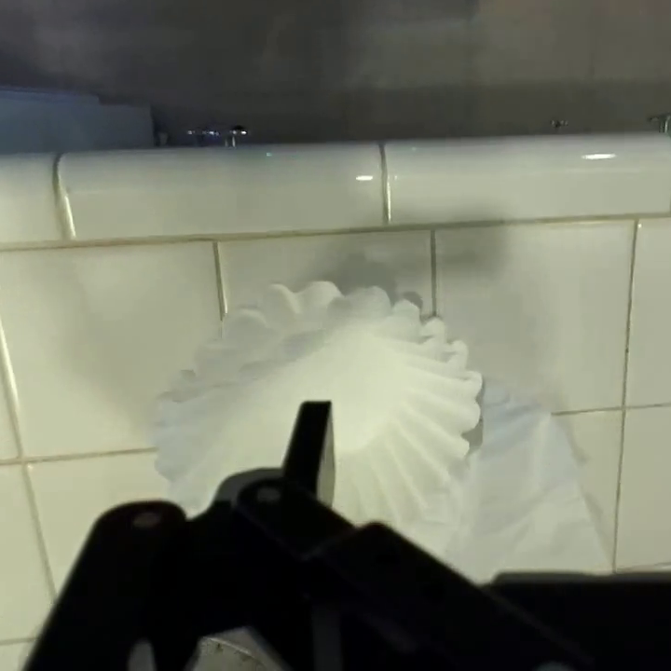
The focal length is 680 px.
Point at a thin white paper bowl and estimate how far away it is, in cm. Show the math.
Location: (321, 346)
Edges: (167, 393), (479, 409)
Span in pixels = √((479 − 167)² + (409 − 393)²) = 312 px
Actual span ≈ 14.6 cm
Distance = focal length × actual span / span in pixels = 680 × 14.6 / 312 = 31.8 cm
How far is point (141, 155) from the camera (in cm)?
33.4
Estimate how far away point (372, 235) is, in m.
0.356
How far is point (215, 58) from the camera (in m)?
1.213
